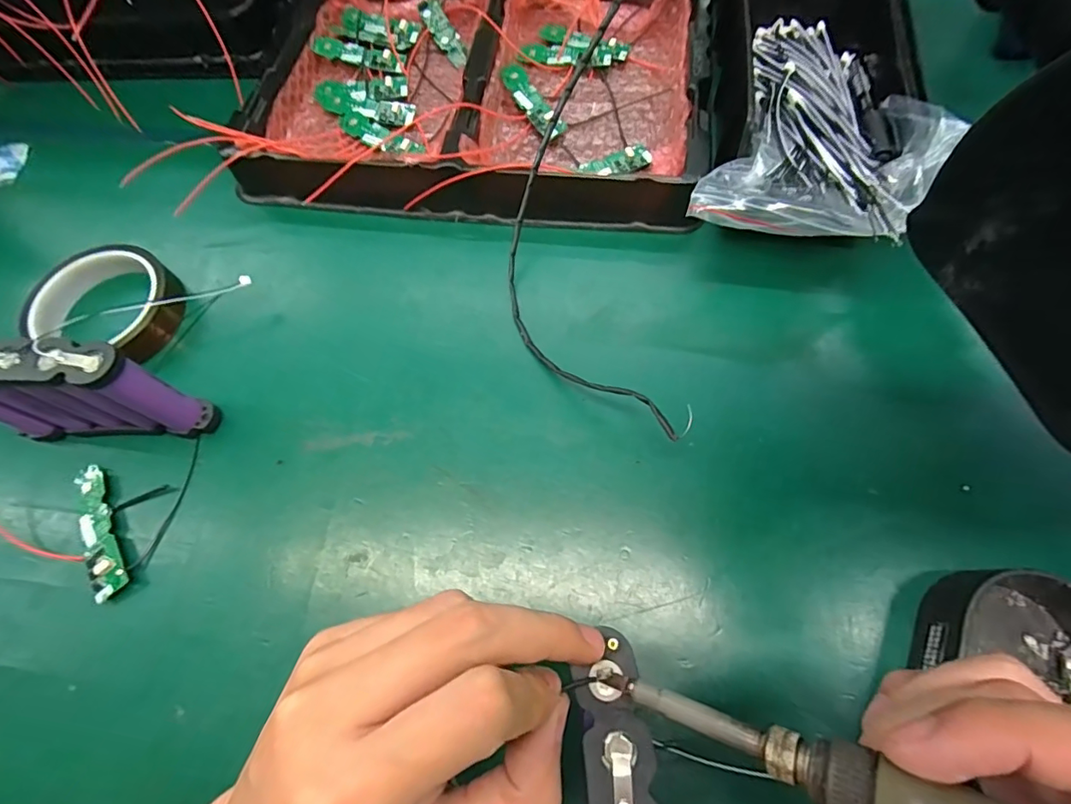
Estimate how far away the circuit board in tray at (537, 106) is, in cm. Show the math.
Endpoints: (504, 66), (557, 137)
True size ≈ 7.0 cm
Apparent size = √((557 − 504)² + (137 − 66)²) = 89 px
Focal length ≈ 500 px
Depth = focal length × true size / apparent size = 500 × 7.0 / 89 = 39.3 cm
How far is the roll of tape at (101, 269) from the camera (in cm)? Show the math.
Endpoints: (22, 308), (186, 308)
True size ≈ 11.1 cm
Apparent size = 186 − 22 = 164 px
Depth = focal length × true size / apparent size = 500 × 11.1 / 164 = 33.8 cm
